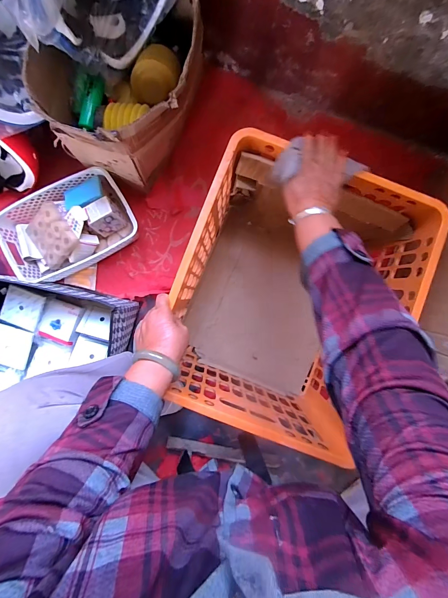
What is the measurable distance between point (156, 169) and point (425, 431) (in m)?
0.741

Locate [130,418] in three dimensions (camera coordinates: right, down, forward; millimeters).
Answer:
(-110, 138, 340)

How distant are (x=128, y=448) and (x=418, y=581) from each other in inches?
10.58

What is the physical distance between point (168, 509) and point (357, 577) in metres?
0.150

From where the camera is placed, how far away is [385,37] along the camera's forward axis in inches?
20.37

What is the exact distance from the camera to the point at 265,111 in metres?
0.721

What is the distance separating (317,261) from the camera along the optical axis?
0.381m

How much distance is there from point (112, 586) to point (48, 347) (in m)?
0.589

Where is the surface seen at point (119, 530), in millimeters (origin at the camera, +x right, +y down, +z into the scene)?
(-79, 174, 225)

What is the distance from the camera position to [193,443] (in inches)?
29.70

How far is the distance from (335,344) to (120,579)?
0.268 meters

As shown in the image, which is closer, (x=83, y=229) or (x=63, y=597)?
(x=63, y=597)

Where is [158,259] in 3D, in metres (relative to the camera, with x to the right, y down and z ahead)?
(-0.171, -0.107, 0.732)

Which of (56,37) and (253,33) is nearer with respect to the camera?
(56,37)

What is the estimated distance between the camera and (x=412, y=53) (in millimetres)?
535

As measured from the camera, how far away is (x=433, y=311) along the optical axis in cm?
51.5

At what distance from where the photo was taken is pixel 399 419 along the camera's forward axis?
235 mm

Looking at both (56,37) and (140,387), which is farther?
(56,37)

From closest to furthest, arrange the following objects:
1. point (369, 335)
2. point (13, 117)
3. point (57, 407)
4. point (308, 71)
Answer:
point (369, 335)
point (57, 407)
point (13, 117)
point (308, 71)

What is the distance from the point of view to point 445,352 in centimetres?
47.0

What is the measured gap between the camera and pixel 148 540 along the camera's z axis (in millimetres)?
214

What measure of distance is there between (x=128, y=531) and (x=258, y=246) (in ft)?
2.053

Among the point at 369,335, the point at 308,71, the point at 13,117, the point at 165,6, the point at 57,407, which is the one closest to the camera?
the point at 369,335
